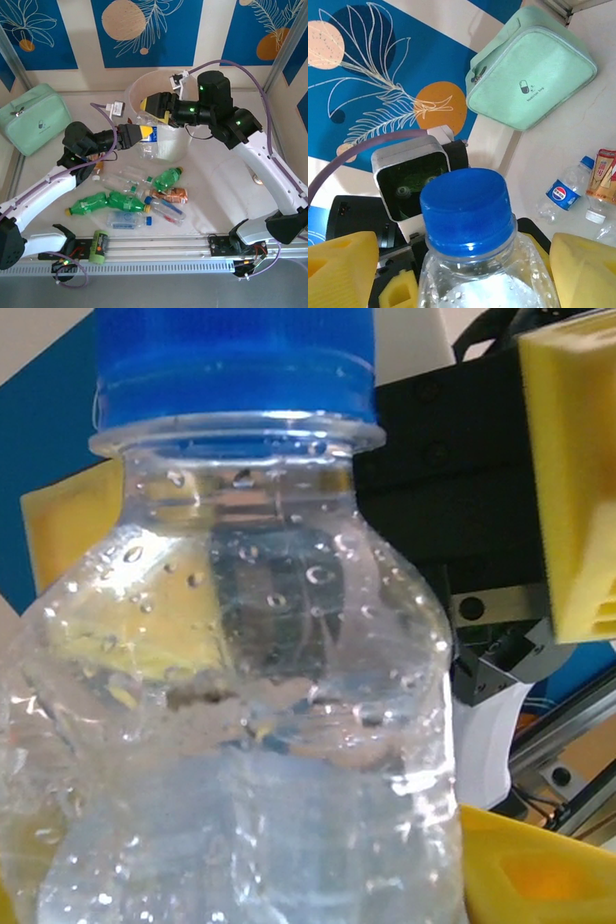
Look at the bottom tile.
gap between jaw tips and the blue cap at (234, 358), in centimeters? 7.3cm
